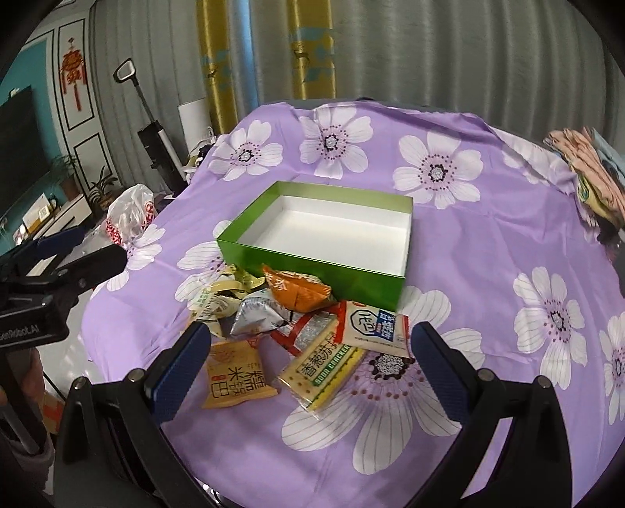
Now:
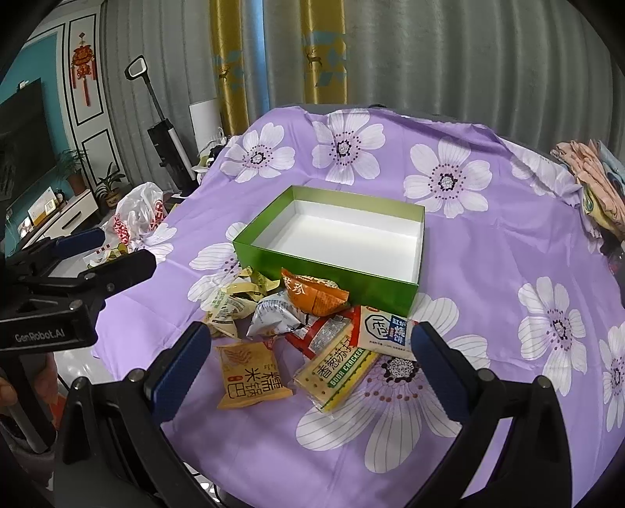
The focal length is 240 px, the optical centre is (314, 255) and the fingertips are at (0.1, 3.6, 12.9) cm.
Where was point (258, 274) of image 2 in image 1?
[242, 272]
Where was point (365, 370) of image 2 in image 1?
[352, 367]
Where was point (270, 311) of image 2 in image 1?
[253, 309]
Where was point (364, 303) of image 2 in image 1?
[350, 297]
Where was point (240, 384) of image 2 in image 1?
[224, 383]
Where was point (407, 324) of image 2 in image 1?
[395, 319]
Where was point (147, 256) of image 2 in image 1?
[118, 251]
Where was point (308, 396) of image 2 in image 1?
[292, 395]
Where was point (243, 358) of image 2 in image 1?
[226, 357]
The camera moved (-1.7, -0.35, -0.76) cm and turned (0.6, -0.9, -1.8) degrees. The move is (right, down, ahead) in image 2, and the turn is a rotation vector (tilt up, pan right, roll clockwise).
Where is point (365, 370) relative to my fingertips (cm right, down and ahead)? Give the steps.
Same point in image 1: (352, 367)
Lens distortion: too large to triangulate
Depth by eye: about 24.4 cm
Right of the camera: about 5.8 cm
Down from the camera: about 13.0 cm
Offset = (right, down, depth) - fingertips = (5.8, 13.0, 24.4) - (0.1, 3.6, 12.9) = (5.7, 9.4, 11.5) cm
Would closing now pinch that exact spot? no
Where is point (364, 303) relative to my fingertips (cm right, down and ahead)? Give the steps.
Same point in image 1: (350, 297)
Lens distortion: too large to triangulate
Depth by eye: about 31.5 cm
Right of the camera: about 6.8 cm
Down from the camera: about 6.5 cm
Offset = (right, down, depth) - fingertips = (6.8, 6.5, 31.5) - (0.1, 3.6, 12.9) = (6.7, 2.9, 18.6) cm
Would closing now pinch that exact spot? no
